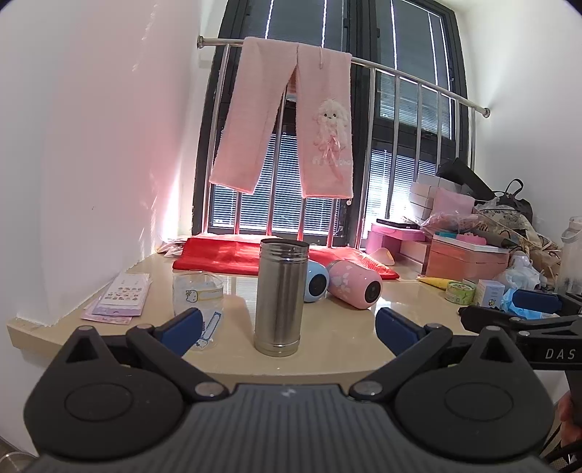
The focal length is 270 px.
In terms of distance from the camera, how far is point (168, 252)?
79.9 cm

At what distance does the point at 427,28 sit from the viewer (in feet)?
3.792

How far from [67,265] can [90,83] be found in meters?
0.314

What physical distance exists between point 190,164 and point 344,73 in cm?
77.2

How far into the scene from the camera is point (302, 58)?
0.944m

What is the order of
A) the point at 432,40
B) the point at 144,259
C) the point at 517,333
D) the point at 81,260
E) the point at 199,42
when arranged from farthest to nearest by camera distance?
the point at 432,40 → the point at 199,42 → the point at 144,259 → the point at 81,260 → the point at 517,333

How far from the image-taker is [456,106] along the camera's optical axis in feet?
3.828

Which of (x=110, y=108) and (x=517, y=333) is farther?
(x=110, y=108)

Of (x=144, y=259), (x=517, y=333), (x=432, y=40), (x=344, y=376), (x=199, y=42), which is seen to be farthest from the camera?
(x=432, y=40)

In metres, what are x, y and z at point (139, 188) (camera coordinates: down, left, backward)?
(-0.150, 0.411, -0.648)

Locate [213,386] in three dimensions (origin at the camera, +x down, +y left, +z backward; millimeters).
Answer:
(37, 20, -61)

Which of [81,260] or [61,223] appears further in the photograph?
[81,260]

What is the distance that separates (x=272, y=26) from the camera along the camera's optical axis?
1054 mm

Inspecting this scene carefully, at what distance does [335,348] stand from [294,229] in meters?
0.838

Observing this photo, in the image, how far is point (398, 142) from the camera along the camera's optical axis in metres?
1.147

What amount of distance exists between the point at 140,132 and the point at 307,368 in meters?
0.664

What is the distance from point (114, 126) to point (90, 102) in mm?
117

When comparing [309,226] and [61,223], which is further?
[309,226]

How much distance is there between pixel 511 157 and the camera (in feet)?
3.308

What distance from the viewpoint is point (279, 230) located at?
116.7 cm

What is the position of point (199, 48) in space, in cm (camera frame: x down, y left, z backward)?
(-85.8, 40.4, -92.1)

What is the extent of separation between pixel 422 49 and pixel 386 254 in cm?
128.6

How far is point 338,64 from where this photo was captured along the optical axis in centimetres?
97.1
